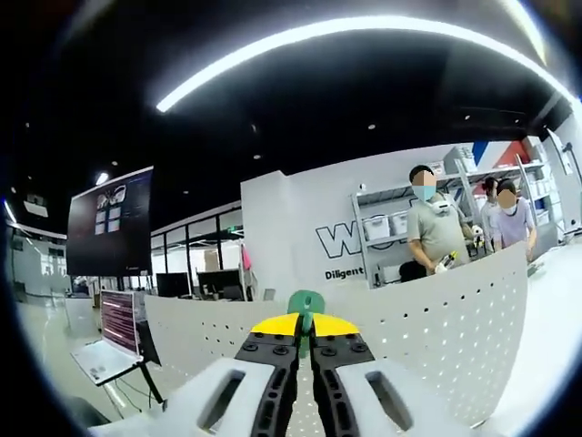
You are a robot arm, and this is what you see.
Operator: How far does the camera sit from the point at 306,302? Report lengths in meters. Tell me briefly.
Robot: I'd estimate 0.12 m.
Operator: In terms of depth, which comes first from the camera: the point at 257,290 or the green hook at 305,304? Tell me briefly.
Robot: The green hook at 305,304, I think.
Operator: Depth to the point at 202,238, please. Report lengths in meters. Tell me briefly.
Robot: I'd say 3.99 m.
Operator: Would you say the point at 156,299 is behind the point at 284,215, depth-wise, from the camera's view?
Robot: no
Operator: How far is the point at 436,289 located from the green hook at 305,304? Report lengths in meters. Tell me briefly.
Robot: It's about 0.16 m.
